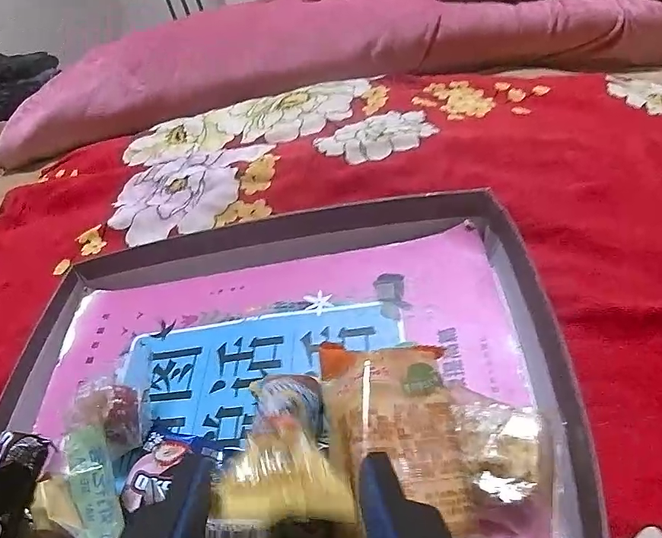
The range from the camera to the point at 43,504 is 16.2 centimeters.
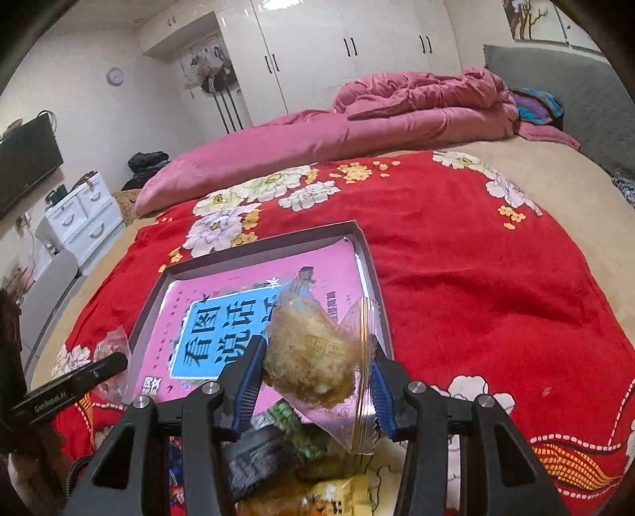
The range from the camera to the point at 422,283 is 23.0 centimeters.
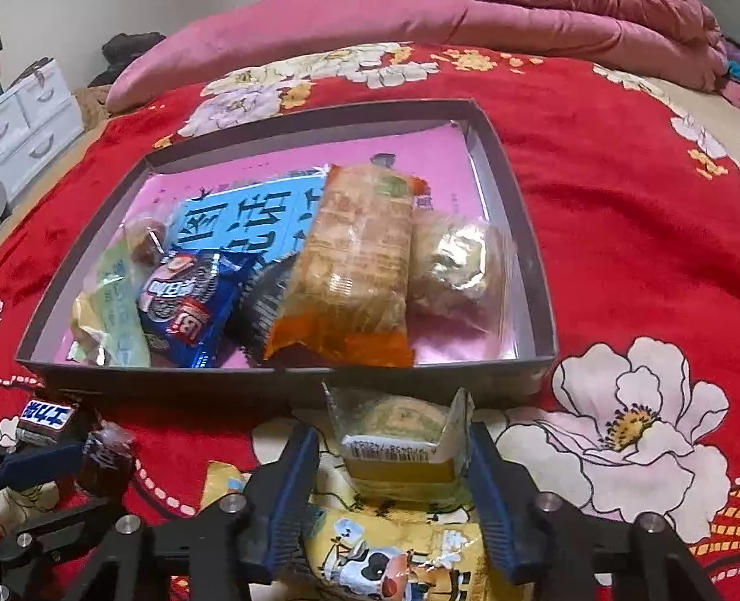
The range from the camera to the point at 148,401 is 15.5 centimeters.
